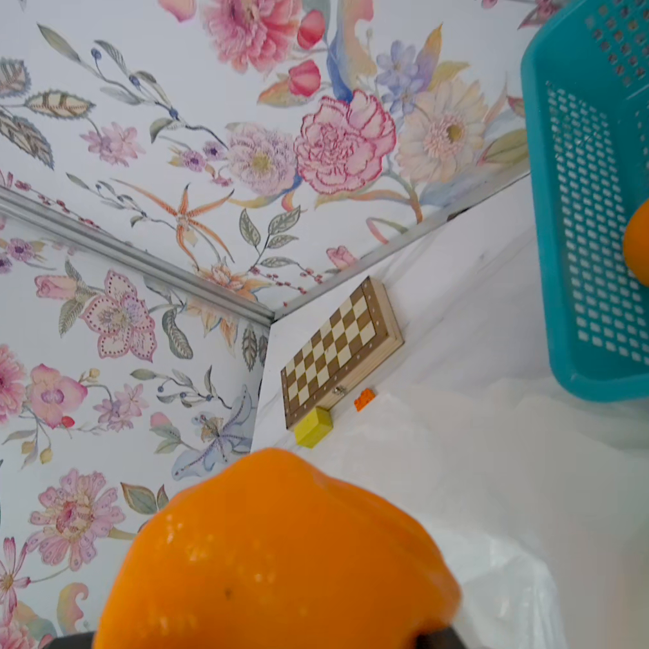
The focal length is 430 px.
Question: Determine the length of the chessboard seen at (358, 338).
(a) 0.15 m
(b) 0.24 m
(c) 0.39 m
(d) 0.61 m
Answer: b

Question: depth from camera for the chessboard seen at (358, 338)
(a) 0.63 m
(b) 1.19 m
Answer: a

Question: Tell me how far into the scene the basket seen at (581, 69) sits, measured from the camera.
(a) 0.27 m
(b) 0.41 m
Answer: b

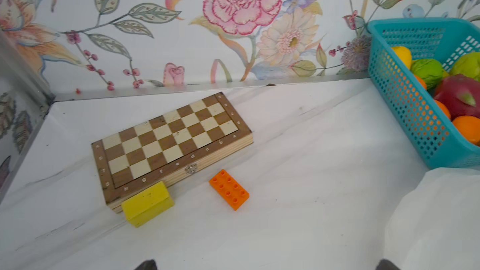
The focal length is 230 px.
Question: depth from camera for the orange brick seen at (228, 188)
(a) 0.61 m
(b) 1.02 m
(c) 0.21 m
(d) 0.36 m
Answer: d

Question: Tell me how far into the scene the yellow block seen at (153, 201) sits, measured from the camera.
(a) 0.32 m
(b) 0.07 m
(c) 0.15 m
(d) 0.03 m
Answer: a

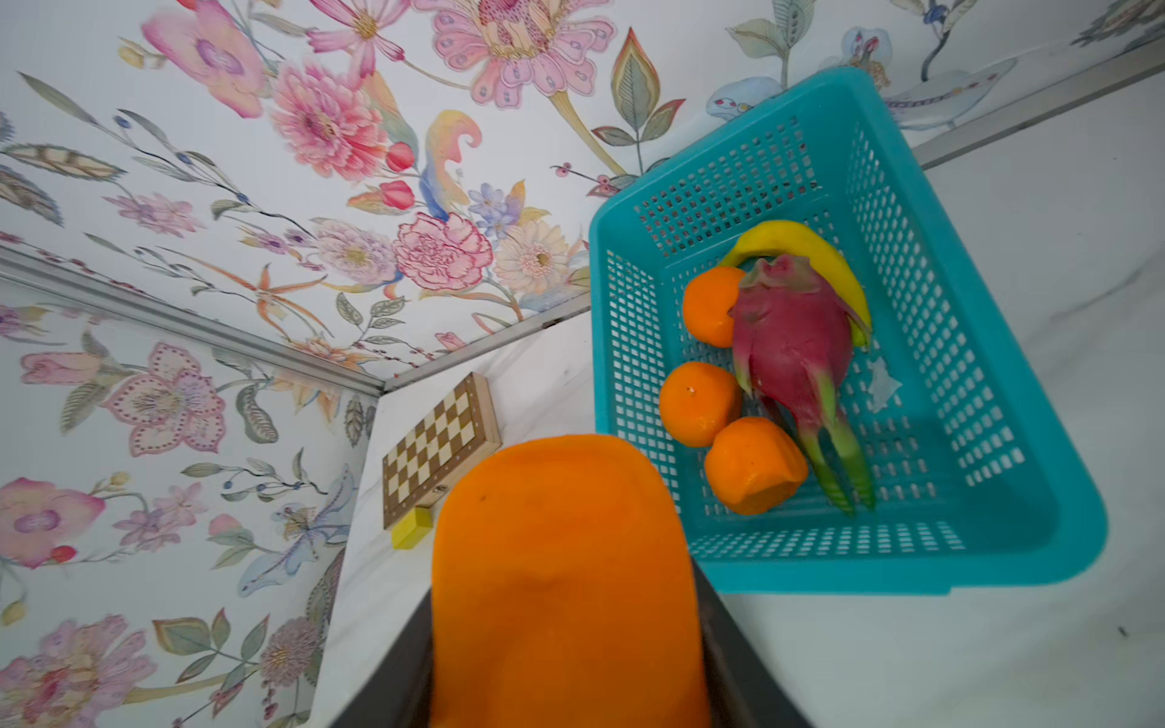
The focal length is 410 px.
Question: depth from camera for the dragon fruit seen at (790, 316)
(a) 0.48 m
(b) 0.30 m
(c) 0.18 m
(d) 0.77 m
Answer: b

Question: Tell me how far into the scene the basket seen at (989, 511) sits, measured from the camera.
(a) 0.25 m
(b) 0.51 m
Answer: a

